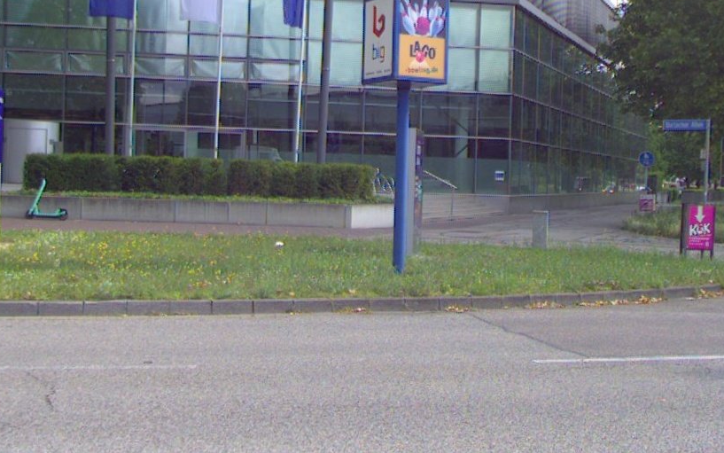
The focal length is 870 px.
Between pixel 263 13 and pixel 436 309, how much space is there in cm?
2856

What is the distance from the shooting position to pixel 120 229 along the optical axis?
24.8 m

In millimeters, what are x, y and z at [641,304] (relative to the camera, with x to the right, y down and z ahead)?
(4401, 1170, 14222)

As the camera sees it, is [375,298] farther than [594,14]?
No

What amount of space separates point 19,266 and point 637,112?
1119 inches

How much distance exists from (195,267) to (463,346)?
6691 mm

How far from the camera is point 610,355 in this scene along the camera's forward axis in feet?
32.5

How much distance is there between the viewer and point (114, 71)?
37247 millimetres

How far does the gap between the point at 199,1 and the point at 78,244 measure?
66.6ft

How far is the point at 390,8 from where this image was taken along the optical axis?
128 ft

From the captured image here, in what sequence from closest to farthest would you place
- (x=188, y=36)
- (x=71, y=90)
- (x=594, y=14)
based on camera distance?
(x=188, y=36) → (x=71, y=90) → (x=594, y=14)

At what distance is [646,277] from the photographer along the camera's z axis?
1710cm

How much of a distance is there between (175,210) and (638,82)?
22.6 meters

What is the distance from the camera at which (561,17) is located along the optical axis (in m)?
45.7

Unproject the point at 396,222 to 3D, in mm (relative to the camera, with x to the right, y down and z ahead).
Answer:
(1033, -161, 27354)

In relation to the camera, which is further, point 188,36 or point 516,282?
point 188,36

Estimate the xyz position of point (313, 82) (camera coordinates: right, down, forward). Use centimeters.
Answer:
(-221, -626, 3889)

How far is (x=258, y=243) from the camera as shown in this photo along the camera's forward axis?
75.0ft

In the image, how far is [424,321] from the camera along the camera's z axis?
39.1ft

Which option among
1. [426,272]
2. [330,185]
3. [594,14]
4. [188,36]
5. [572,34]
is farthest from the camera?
[594,14]

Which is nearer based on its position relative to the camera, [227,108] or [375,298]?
[375,298]

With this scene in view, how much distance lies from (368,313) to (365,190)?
15540mm

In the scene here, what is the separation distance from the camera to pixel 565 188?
162 feet
